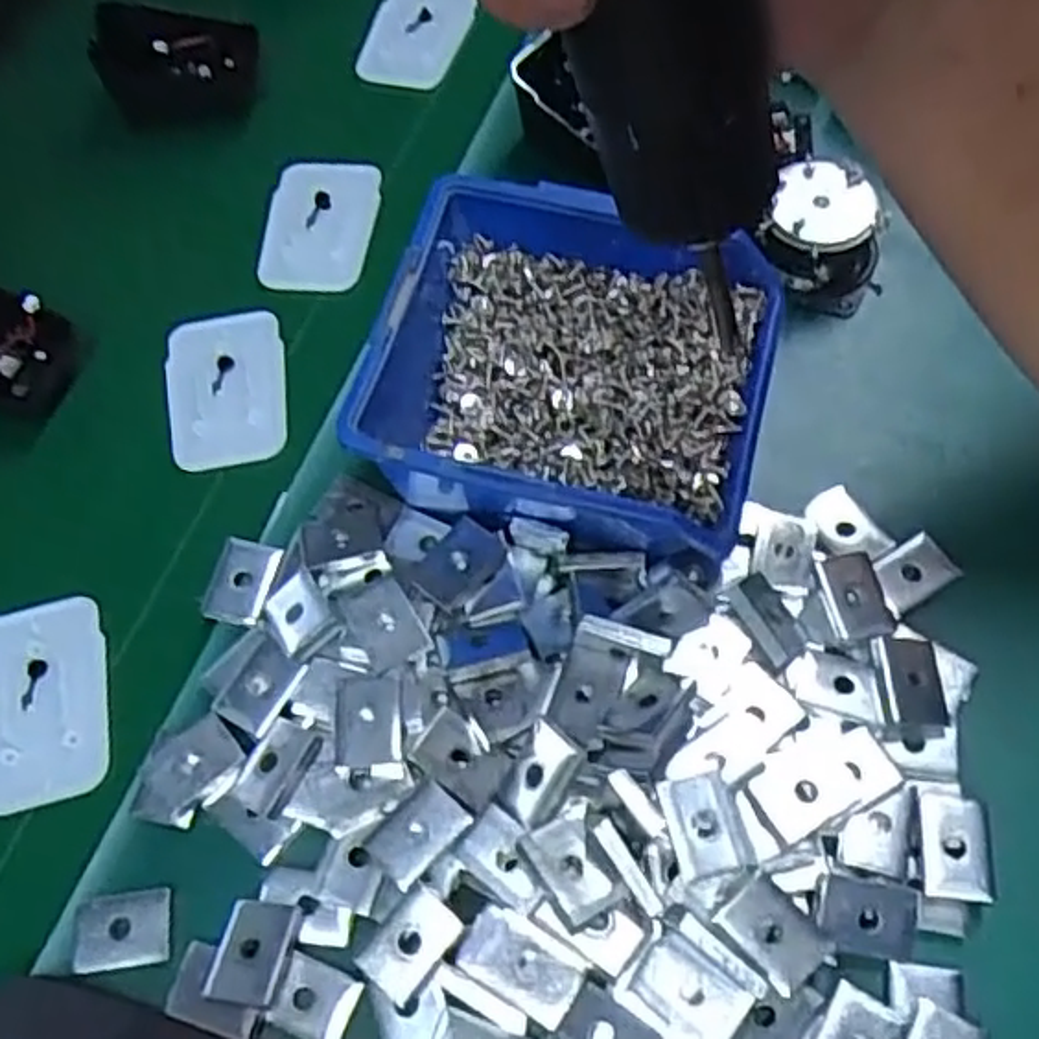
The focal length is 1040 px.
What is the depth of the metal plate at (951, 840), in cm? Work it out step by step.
Edge pixels: (952, 793), (958, 901)
True size ≈ 3.1 cm
Apparent size = √((958 - 952)² + (901 - 793)²) = 108 px
Depth = focal length · true size / apparent size = 1040 · 3.1 / 108 = 29.9 cm
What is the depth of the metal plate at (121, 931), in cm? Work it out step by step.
Edge pixels: (74, 931), (170, 931)
True size ≈ 2.7 cm
Apparent size = 170 - 74 = 96 px
Depth = focal length · true size / apparent size = 1040 · 2.7 / 96 = 29.2 cm
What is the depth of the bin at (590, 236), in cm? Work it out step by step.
Edge pixels: (373, 324), (764, 403)
True size ≈ 13.2 cm
Apparent size = √((764 - 373)² + (403 - 324)²) = 399 px
Depth = focal length · true size / apparent size = 1040 · 13.2 / 399 = 34.4 cm
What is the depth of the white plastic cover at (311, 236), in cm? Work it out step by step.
Edge pixels: (319, 162), (319, 293)
True size ≈ 5.4 cm
Apparent size = 293 - 162 = 131 px
Depth = focal length · true size / apparent size = 1040 · 5.4 / 131 = 42.9 cm
